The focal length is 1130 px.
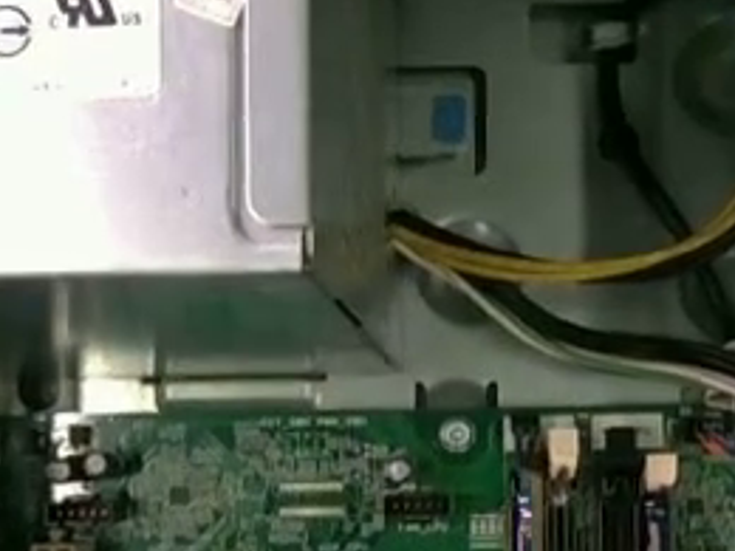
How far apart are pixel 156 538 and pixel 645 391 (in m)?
0.12

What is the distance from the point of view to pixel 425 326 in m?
0.27

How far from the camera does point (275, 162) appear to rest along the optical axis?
125mm

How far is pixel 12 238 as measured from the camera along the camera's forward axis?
0.13 metres

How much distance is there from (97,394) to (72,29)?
0.16 meters

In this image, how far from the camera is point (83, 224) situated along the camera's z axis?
4.97 inches

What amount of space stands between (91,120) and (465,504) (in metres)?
0.15

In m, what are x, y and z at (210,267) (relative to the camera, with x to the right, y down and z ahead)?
(-0.017, -0.001, 0.124)

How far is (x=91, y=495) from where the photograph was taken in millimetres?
260

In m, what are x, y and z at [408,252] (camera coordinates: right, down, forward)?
(0.010, -0.005, 0.255)

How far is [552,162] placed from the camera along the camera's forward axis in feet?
0.91

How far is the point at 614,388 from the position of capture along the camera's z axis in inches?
10.24

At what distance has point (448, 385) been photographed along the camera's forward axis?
268 millimetres

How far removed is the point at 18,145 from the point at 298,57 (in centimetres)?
3.2

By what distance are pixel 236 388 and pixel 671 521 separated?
0.10 metres

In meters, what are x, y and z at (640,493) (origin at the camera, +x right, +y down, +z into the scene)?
(0.061, 0.048, 0.243)

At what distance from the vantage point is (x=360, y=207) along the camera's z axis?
179mm
